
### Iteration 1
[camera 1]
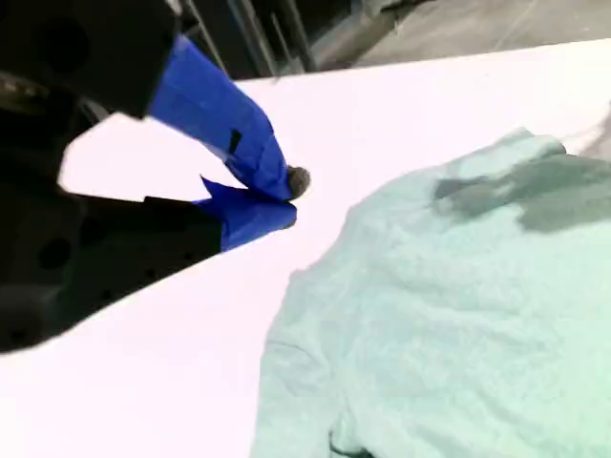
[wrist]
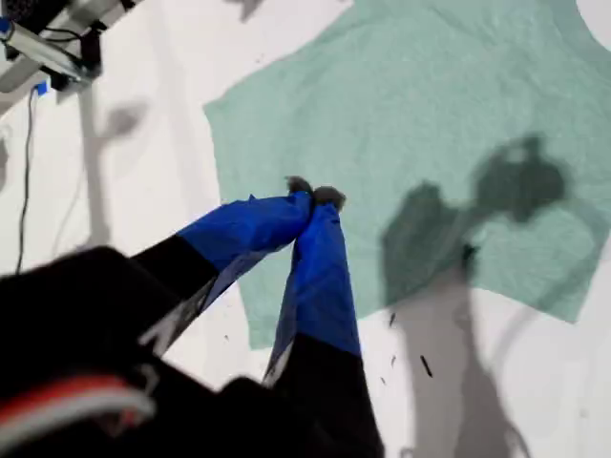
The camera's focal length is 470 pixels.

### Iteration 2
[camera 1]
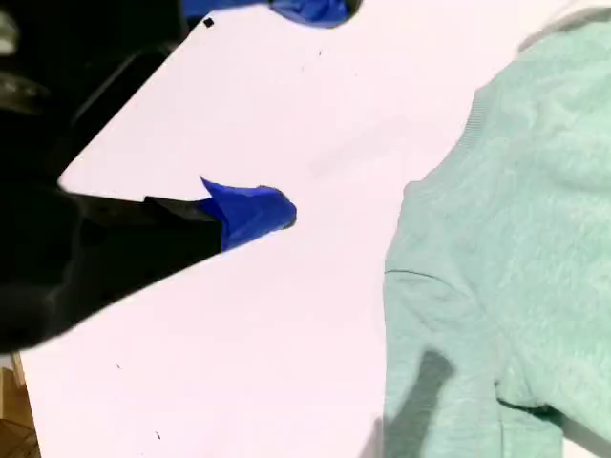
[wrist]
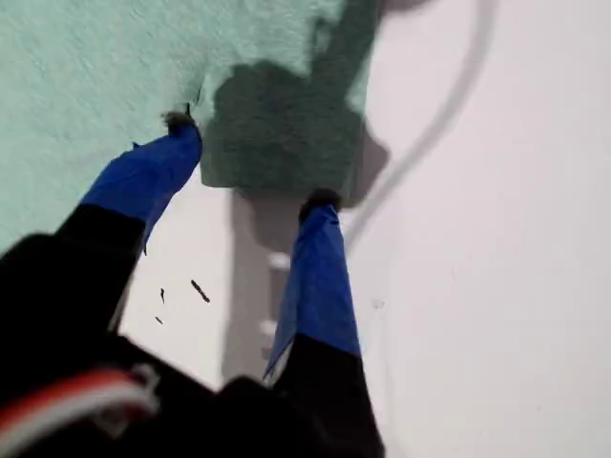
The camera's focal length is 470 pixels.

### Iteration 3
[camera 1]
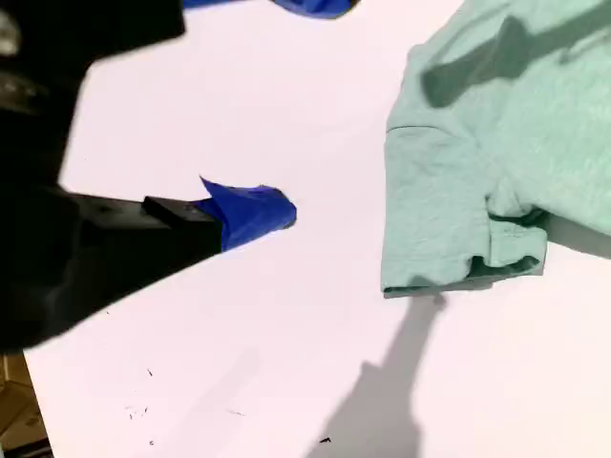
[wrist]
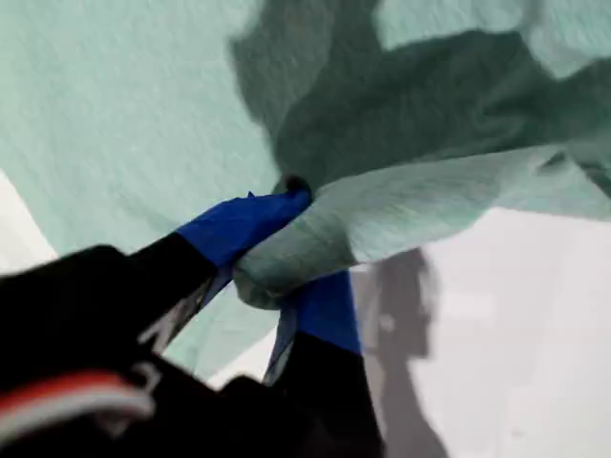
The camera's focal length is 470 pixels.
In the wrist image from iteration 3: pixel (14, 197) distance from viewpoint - 321 millimeters
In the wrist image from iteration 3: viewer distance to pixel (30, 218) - 328 millimeters
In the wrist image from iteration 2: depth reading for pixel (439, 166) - 234 millimeters
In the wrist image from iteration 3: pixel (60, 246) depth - 333 millimeters
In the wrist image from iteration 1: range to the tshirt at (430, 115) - 381 millimeters
